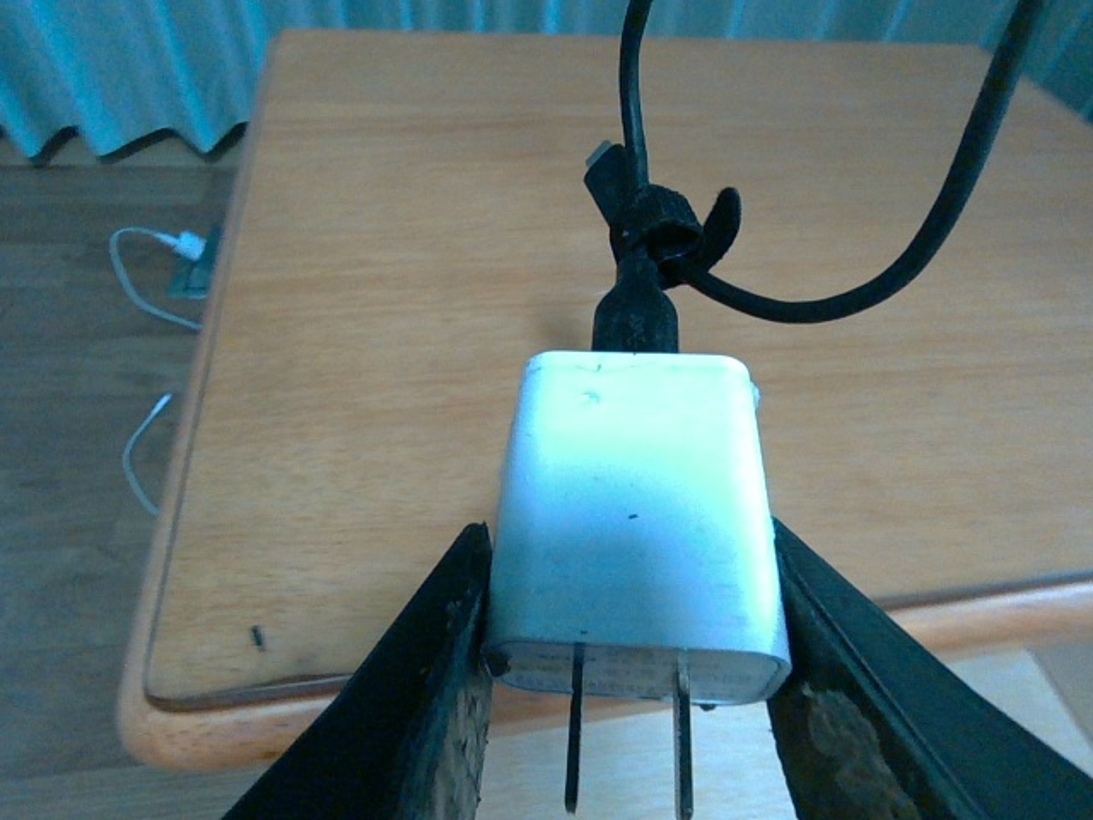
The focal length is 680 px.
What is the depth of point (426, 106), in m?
0.365
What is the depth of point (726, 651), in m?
0.074
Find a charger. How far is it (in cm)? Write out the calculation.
Location: (636, 576)
Edge pixels: (492, 579), (777, 587)
Span in pixels = √((777 − 492)² + (587 − 579)²) = 285 px
True span ≈ 3.4 cm
Depth = focal length × true span ÷ span in pixels = 680 × 3.4 ÷ 285 = 8.1 cm
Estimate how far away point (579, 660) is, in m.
0.079
